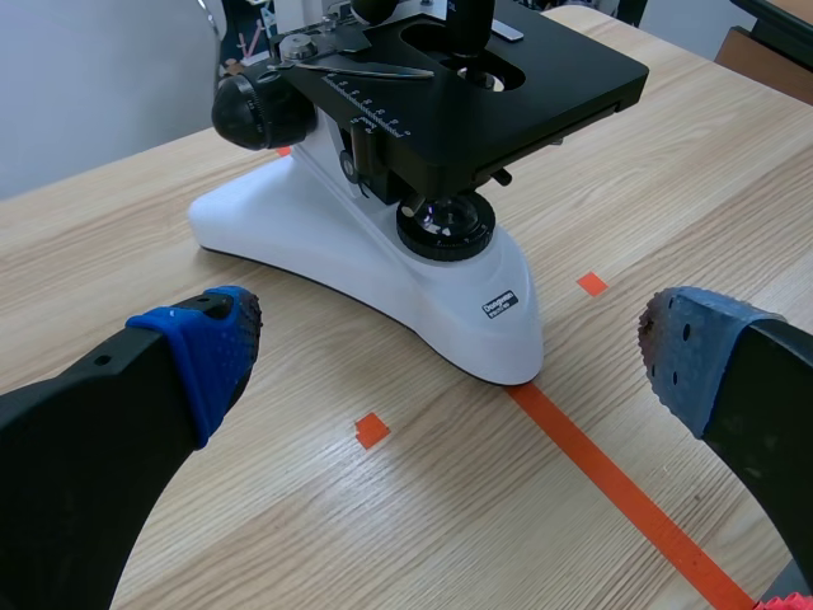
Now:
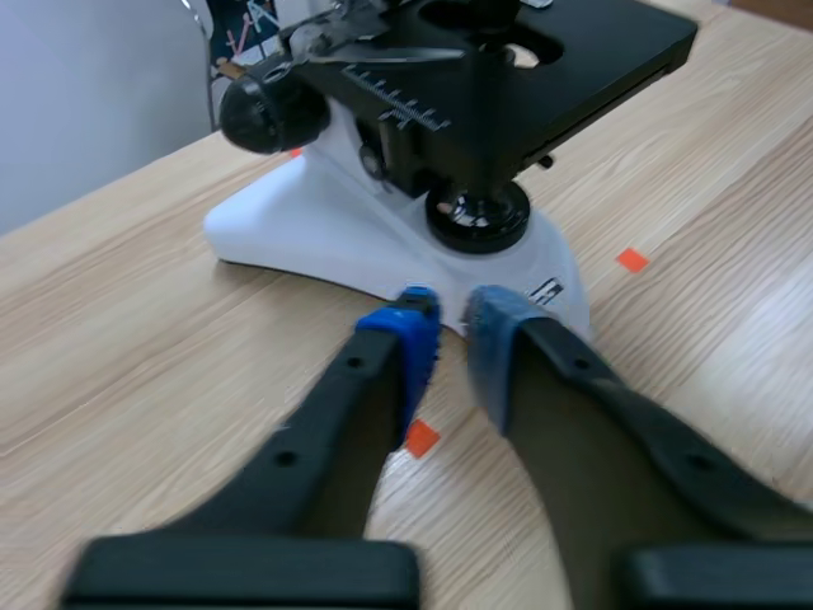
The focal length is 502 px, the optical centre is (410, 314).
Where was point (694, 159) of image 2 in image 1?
[660, 197]
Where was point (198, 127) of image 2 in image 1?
[200, 122]
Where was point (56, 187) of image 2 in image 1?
[52, 167]
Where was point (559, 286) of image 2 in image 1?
[514, 298]
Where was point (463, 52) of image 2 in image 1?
[433, 72]
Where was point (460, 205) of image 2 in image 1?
[429, 214]
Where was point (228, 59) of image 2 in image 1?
[237, 60]
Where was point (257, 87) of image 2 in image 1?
[249, 86]
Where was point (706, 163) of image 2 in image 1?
[672, 202]
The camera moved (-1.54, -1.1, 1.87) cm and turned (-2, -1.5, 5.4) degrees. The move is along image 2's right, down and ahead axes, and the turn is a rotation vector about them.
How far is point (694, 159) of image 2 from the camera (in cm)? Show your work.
Match in image 1: (660, 197)
Lens distortion: small
Without the rotation = (660, 197) rotated by (2, 1.5, -5.4) degrees = (666, 152)
Disparity in x = 666 - 694 = -28 px
Pixels from centre = 666 - 410 = 256 px
Depth = (focal length * move right - pixels from centre * move ahead) / disparity = (502 * (-1.54) - 256 * 1.87) / (-28) = (-773.08 - 478.72) / (-28) = -1251.8 / (-28) = 44.7 cm
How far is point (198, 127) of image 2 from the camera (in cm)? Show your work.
Match in image 1: (200, 122)
Lens distortion: small
Without the rotation = (200, 122) rotated by (2, 1.5, -5.4) degrees = (195, 124)
Disparity in x = 195 - 198 = -3 px, too small to triangulate
Estimated depth ≈ 140.0 cm
